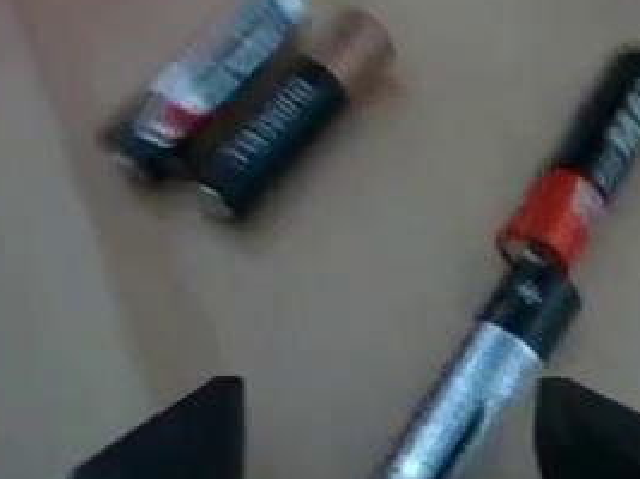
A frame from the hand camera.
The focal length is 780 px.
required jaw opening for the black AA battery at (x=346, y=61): 11 mm.
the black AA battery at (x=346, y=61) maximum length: 52 mm.
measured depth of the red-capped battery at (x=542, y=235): 132 mm.
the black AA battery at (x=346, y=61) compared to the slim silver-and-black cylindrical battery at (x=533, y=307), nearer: The slim silver-and-black cylindrical battery.
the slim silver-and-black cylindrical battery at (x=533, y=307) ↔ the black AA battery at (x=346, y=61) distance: 61 mm.
